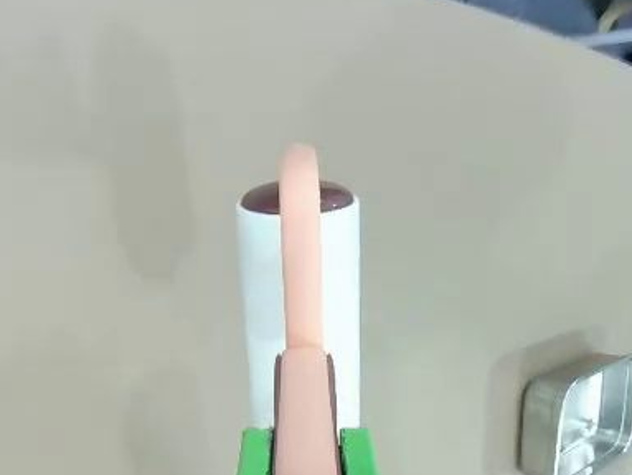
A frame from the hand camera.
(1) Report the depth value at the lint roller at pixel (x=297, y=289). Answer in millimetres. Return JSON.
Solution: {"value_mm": 161}
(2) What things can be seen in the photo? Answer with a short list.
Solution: white cylinder with a dark maroon end, long pink strip, green gripper tips, silver metal container
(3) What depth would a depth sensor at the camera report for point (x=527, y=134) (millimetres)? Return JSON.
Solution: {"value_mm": 554}
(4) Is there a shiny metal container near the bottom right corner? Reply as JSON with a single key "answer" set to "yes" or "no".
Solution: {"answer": "yes"}
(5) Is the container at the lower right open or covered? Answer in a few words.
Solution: open
